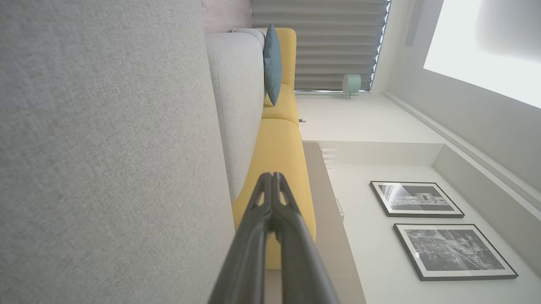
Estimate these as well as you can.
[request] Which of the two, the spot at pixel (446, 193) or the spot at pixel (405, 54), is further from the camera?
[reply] the spot at pixel (405, 54)
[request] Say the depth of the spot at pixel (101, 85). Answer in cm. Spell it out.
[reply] fourteen centimetres
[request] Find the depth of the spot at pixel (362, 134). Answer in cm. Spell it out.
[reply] two hundred twenty-four centimetres
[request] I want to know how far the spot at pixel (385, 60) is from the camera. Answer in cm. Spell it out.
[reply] three hundred forty-three centimetres
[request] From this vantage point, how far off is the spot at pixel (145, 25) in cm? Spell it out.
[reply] nineteen centimetres
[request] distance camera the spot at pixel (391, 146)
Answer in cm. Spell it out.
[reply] two hundred eleven centimetres
